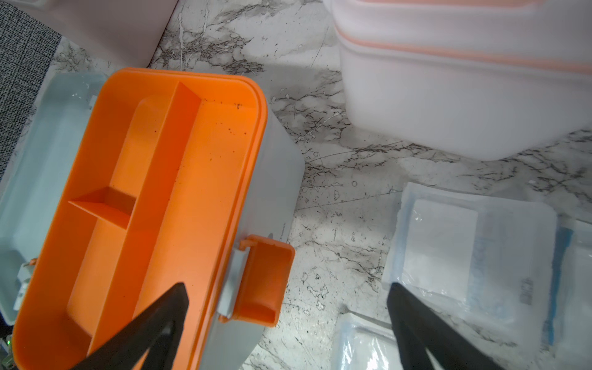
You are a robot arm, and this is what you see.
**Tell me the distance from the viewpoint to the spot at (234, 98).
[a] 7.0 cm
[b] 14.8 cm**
b

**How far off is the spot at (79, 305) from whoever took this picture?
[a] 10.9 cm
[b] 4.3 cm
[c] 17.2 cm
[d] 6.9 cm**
c

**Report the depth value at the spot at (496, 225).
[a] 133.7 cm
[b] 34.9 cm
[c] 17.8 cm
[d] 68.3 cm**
c

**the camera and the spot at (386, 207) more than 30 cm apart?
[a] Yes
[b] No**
b

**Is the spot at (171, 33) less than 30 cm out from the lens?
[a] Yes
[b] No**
b

